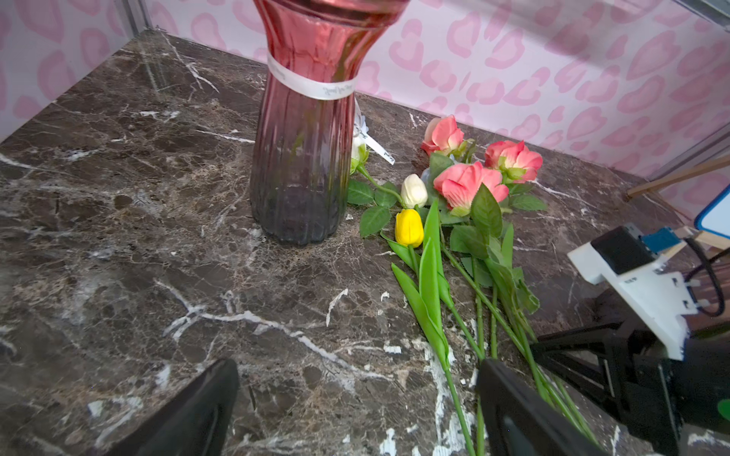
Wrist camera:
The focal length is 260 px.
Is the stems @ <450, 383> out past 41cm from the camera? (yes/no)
No
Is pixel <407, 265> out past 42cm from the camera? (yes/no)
No
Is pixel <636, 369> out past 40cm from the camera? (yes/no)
No
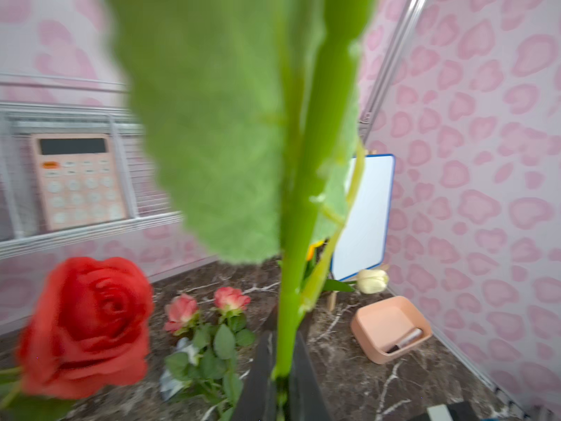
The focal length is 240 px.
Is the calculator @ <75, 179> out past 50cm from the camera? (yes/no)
No
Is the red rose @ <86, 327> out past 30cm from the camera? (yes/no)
No
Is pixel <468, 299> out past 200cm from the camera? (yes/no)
No
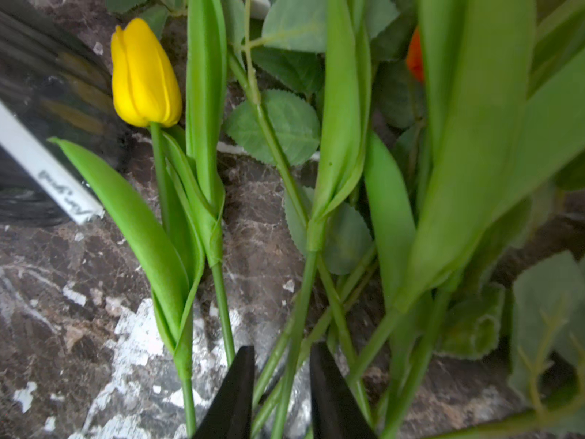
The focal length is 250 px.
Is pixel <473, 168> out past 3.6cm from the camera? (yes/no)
Yes
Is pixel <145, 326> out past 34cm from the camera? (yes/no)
No
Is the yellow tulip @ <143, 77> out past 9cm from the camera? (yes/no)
Yes
